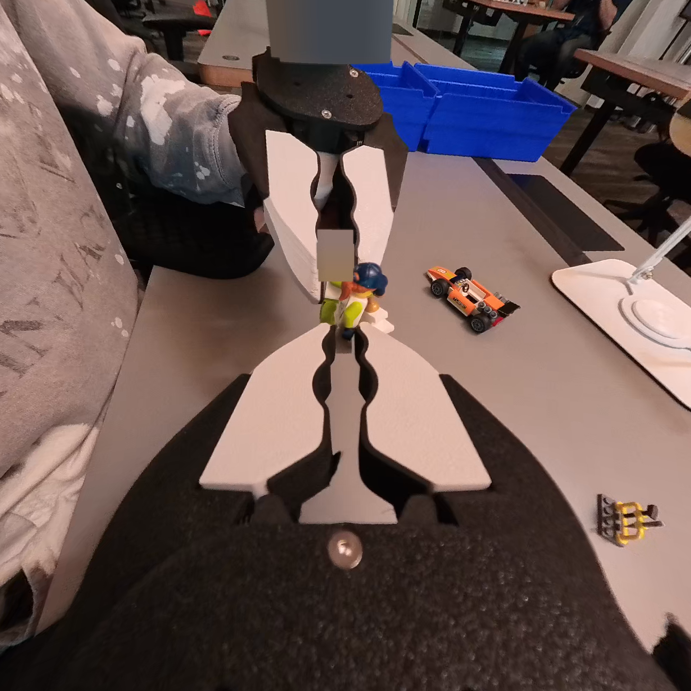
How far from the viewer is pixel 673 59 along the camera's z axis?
3280 mm

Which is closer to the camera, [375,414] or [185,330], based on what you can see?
[375,414]

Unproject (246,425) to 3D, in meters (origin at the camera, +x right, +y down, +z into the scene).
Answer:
(-0.026, 0.021, 0.077)

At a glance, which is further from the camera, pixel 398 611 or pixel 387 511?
pixel 387 511

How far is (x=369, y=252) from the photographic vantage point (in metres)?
0.148

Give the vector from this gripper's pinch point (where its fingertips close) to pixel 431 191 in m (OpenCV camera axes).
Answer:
(0.153, -0.264, 0.370)

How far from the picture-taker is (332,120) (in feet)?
0.524

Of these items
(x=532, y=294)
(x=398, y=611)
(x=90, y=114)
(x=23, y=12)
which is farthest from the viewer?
(x=532, y=294)

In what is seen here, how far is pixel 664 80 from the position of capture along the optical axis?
128.9cm

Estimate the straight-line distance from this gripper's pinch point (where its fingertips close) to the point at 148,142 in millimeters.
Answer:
310

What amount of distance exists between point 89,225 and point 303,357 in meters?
0.264

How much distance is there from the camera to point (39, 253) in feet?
0.638

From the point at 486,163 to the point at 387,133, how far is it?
0.585 metres

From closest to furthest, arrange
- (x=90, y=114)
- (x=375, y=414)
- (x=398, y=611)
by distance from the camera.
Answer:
(x=398, y=611) → (x=375, y=414) → (x=90, y=114)

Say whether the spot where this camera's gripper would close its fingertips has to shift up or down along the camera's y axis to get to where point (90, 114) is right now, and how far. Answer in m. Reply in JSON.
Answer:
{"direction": "up", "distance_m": 0.209}

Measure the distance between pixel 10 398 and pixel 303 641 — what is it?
0.242 metres

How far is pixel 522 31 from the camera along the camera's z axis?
2378 millimetres

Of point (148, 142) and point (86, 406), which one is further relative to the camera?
point (148, 142)

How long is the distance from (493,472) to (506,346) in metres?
0.293

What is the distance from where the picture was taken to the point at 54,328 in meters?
0.201

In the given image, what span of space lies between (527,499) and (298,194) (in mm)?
151

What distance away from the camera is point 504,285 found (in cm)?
38.2

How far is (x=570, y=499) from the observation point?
0.232 m

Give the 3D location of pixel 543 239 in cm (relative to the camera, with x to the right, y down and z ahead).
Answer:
(31.8, -17.0, 46.4)

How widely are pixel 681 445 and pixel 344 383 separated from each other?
0.321 meters

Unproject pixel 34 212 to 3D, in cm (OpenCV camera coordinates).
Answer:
(-20.8, -8.9, 19.4)

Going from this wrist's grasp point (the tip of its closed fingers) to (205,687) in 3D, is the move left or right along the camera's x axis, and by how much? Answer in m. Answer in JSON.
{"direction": "left", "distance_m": 0.018}
